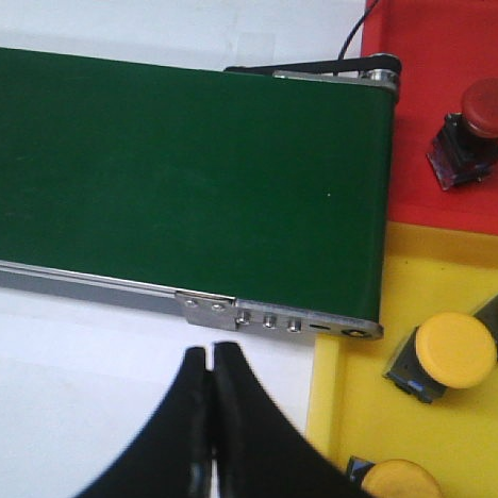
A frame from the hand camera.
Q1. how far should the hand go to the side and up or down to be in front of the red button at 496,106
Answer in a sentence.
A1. Move 16.4 cm right and 3.7 cm up to align with the red button at 496,106.

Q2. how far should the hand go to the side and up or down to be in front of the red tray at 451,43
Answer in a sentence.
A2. Move 18.7 cm right and 7.2 cm up to align with the red tray at 451,43.

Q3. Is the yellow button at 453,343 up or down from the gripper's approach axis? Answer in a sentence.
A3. In the gripper's frame, the vertical direction toward the yellow button at 453,343 is down.

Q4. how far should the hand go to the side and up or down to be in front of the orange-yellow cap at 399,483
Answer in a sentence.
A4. Move 8.4 cm right and 11.7 cm down to align with the orange-yellow cap at 399,483.

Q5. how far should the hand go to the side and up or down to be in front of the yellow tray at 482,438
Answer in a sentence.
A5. Move 15.9 cm right and 14.8 cm down to align with the yellow tray at 482,438.

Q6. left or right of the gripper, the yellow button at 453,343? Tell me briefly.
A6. Should be right.

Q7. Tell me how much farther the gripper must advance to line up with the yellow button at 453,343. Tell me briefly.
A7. 13.2 cm along the approach axis.

